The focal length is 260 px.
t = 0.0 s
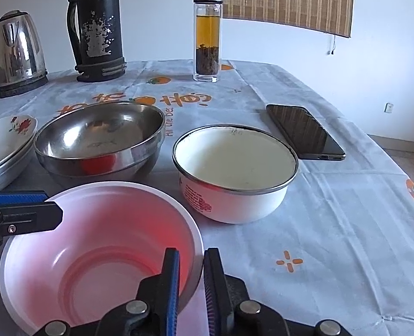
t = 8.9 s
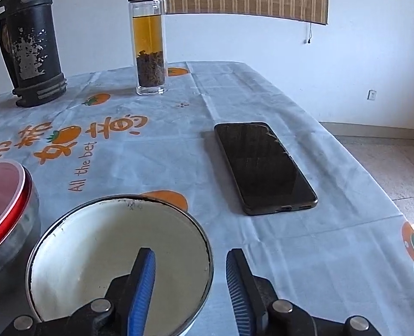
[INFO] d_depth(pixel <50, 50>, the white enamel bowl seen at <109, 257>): 11.6 inches
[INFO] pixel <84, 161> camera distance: 11.4 inches
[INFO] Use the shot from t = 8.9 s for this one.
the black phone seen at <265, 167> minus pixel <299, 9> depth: -50.9 inches
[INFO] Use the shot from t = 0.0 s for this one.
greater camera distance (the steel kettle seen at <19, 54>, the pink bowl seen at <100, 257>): the steel kettle
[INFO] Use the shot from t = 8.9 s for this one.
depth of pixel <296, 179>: 10.1 inches
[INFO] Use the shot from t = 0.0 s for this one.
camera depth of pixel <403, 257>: 7.1 inches
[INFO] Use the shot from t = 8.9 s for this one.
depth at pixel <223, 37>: 65.3 inches
